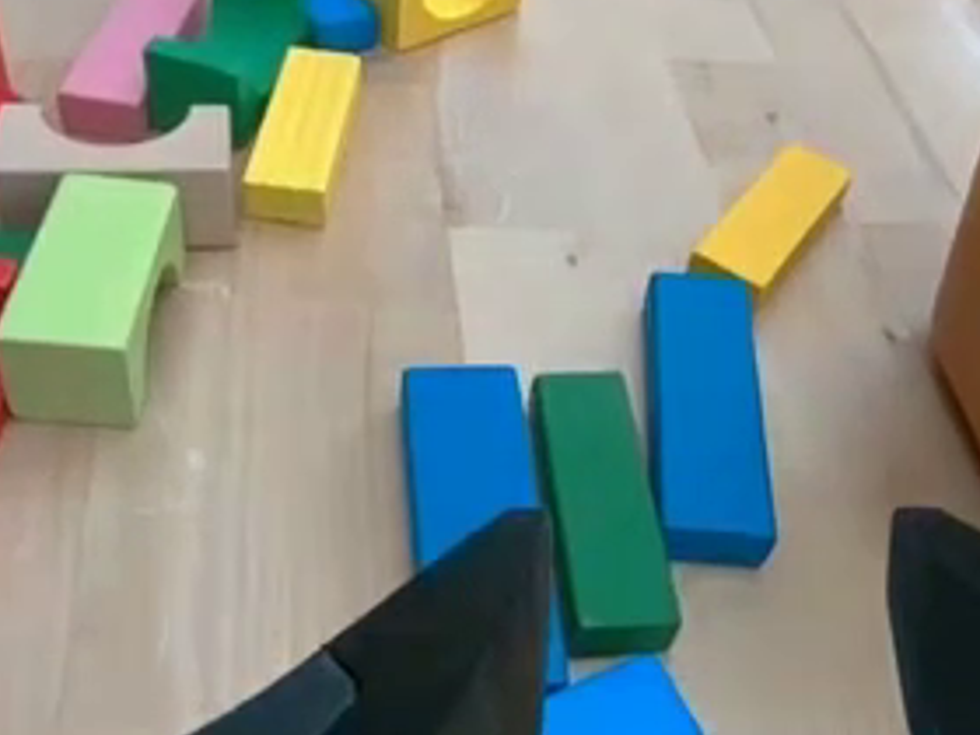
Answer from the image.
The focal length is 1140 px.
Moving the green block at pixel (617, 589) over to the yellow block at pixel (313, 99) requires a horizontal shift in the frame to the left.
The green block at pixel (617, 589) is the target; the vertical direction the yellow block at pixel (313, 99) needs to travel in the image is down.
